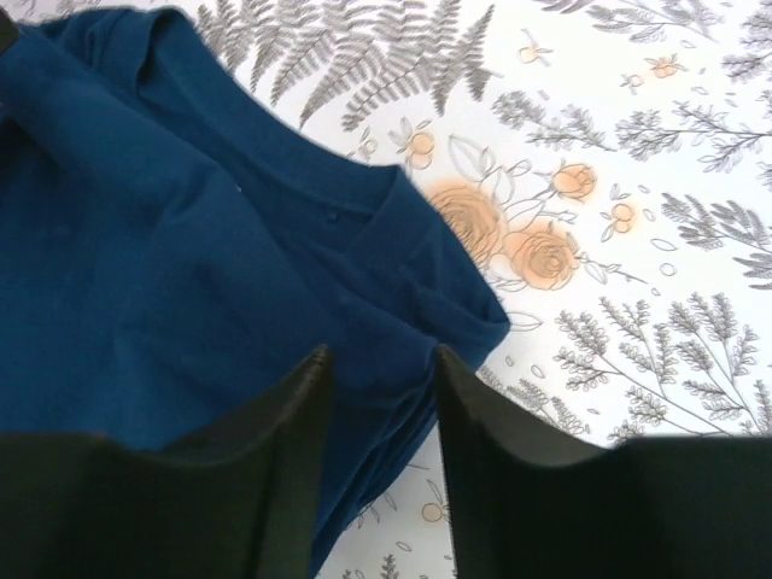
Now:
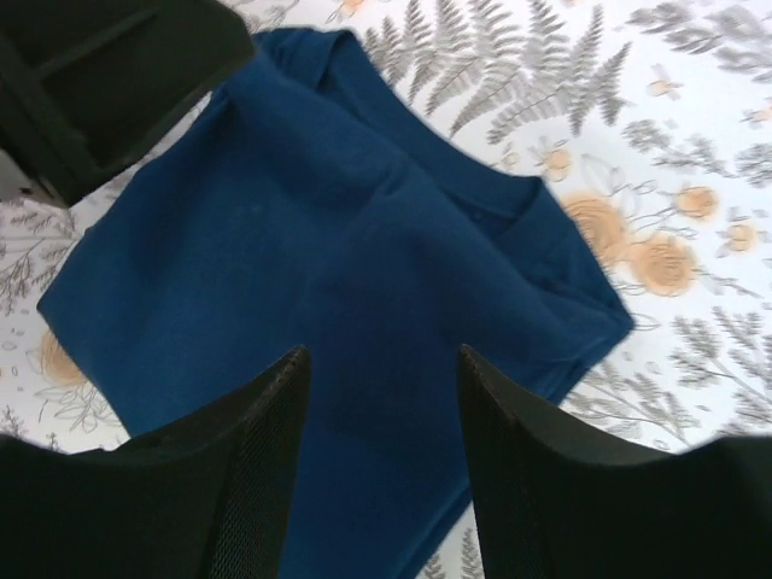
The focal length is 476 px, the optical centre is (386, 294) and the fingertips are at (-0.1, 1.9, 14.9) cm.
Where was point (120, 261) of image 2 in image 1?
out of view
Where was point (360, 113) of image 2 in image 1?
[191, 108]
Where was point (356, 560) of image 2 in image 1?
out of view
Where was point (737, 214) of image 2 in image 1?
[619, 191]
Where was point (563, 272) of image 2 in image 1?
[429, 273]
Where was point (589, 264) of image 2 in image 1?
[460, 262]
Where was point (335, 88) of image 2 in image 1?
[164, 79]
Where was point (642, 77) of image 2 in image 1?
[509, 44]
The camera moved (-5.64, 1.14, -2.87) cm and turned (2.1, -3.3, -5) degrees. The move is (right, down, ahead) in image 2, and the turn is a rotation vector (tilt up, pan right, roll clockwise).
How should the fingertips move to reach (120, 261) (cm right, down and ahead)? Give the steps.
Same point in image 1: out of view, so can't triangulate
Depth by eye ~ 22.9 cm
Right of the camera ~ -13.0 cm
Down from the camera ~ -1.6 cm
From the fingertips = (right, down, depth) - fingertips = (-13.0, -1.6, 22.9) - (-0.1, 1.9, 14.9) = (-12.9, -3.5, 8.0) cm
Would the fingertips close on that exact spot? no
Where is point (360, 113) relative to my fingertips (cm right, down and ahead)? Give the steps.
Same point in image 1: (191, 108)
Lens distortion: small
Corrected for the turn = (191, 108) rotated by (-2.1, 3.3, 5) degrees = (240, 117)
Shift in x = 240 - 360 = -120 px
Pixels from centre = 240 - 386 = -146 px
Depth = (focal length * move right - pixels from centre * move ahead) / shift = (476 * (-5.64) - (-146) * (-2.87)) / (-120) = (-2684.64 - 419.02) / (-120) = -3103.66 / (-120) = 25.9 cm
Right of the camera = (x - centre x) * depth / focal length = (360 - 386) * 25.9 / 476 = -1.4 cm
Down from the camera = (y - centre y) * depth / focal length = (113 - 294) * 25.9 / 476 = -9.8 cm
From the fingertips = (right, down, depth) - fingertips = (-1.4, -9.8, 25.9) - (-0.1, 1.9, 14.9) = (-1.3, -11.7, 11.0) cm
Would the fingertips close on that exact spot? no
